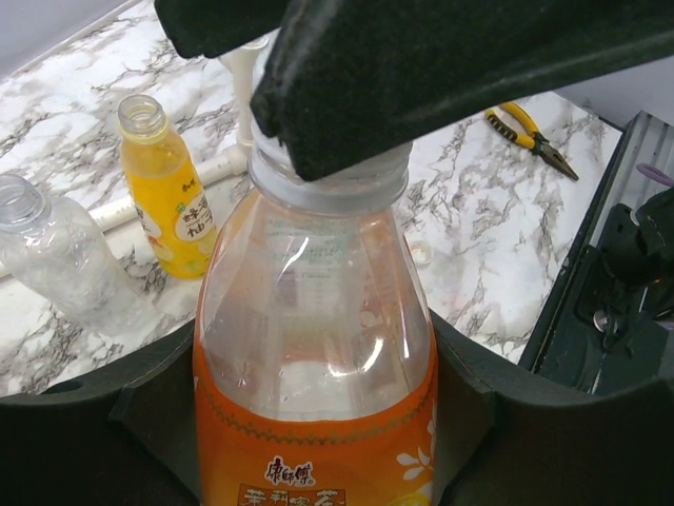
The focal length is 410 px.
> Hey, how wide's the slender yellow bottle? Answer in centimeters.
About 5.2cm across.
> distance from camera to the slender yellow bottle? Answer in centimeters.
It's 29.8cm away.
